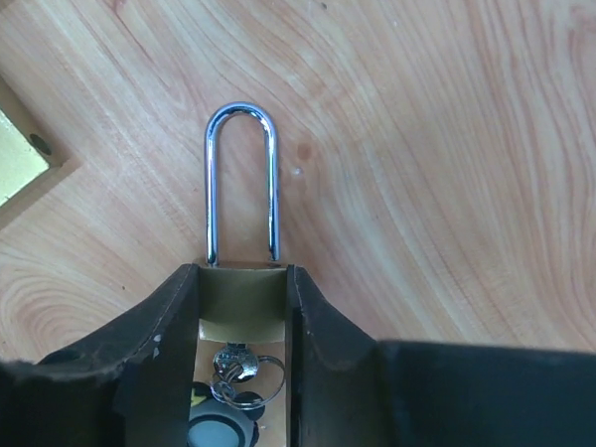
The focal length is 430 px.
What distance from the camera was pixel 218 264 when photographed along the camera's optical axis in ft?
0.475

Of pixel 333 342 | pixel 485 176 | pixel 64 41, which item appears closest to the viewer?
pixel 333 342

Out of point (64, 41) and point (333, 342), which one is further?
point (64, 41)

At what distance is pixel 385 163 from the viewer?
14.9cm

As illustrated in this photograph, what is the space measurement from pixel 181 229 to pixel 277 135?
4.7 cm

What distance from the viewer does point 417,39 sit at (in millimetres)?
143

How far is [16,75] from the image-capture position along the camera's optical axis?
0.133 m

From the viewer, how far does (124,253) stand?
146 millimetres

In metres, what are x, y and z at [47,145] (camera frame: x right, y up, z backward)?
(-0.084, 0.026, -0.134)

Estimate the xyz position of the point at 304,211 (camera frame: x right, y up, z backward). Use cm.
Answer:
(0.2, 0.4, -14.9)

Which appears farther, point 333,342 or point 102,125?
point 102,125

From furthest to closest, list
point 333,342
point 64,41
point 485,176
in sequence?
point 485,176 → point 64,41 → point 333,342

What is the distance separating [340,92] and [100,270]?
0.104 meters

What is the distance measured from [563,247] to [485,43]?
7.6cm

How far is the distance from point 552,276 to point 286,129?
108 mm

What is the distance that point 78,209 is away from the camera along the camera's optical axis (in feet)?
0.467

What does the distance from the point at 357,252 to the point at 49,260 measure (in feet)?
0.362

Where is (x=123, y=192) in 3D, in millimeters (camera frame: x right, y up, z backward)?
(-61, 11, -143)

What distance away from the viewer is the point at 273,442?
0.164 metres

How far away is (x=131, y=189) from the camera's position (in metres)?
0.143

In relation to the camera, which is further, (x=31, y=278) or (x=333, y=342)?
(x=31, y=278)

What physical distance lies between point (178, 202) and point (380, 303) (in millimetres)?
81

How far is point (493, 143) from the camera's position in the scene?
0.495 feet
